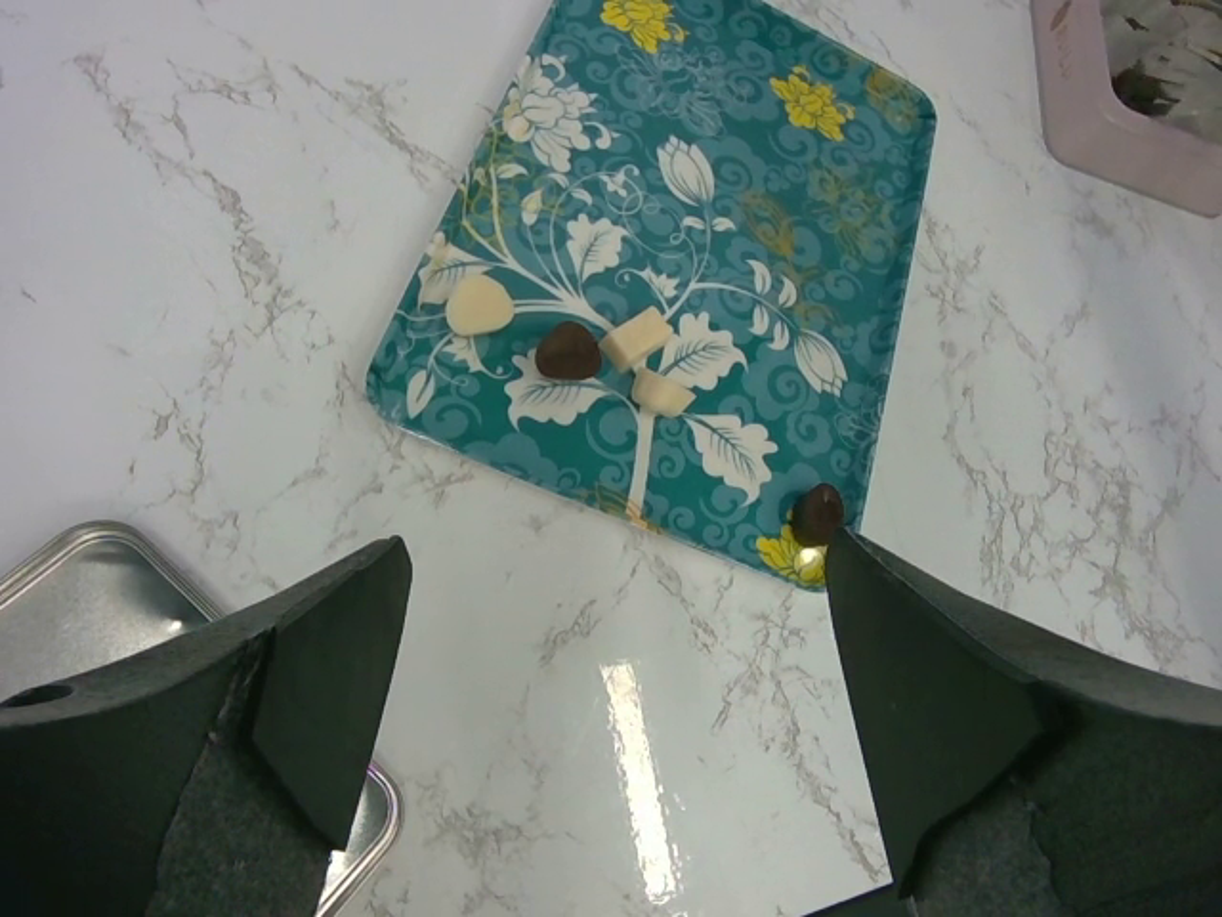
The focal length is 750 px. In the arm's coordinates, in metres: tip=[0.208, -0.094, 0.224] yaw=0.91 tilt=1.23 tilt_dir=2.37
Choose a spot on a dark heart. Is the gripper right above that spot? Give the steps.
Dark heart: pixel (566, 350)
Spot straight below the gripper: (486, 650)
Gap right in the picture ~ 0.029 m
Gap up in the picture ~ 0.143 m
Picture right, in the arm's axes = (cos(yaw), sin(yaw)) = (cos(0.91), sin(0.91)) = (0.614, 0.790)
Picture up, in the arm's axes = (-sin(yaw), cos(yaw)) = (-0.790, 0.614)
Move = gap right * picture right + gap up * picture up = 0.029 * (0.614, 0.790) + 0.143 * (-0.790, 0.614) = (-0.095, 0.111) m
Target = tip + move = (0.208, -0.094) + (-0.095, 0.111) = (0.113, 0.017) m
Distance to move = sqrt((-0.095)**2 + 0.111**2) = 0.146 m
Lined up (within 0.02 m)? 0.146 >= 0.02, so no
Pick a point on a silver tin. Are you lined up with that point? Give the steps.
Silver tin: pixel (94, 595)
Spot straight below the gripper: (486, 650)
Gap right in the picture ~ -0.162 m
Gap up in the picture ~ 0.018 m
Picture right, in the arm's axes = (cos(yaw), sin(yaw)) = (cos(0.91), sin(0.91)) = (0.614, 0.790)
Picture up, in the arm's axes = (-sin(yaw), cos(yaw)) = (-0.790, 0.614)
Move = gap right * picture right + gap up * picture up = -0.162 * (0.614, 0.790) + 0.018 * (-0.790, 0.614) = (-0.114, -0.117) m
Target = tip + move = (0.208, -0.094) + (-0.114, -0.117) = (0.094, -0.211) m
Distance to move = sqrt((-0.114)**2 + (-0.117)**2) = 0.163 m
Lined up (within 0.02 m)? 0.163 >= 0.02, so no
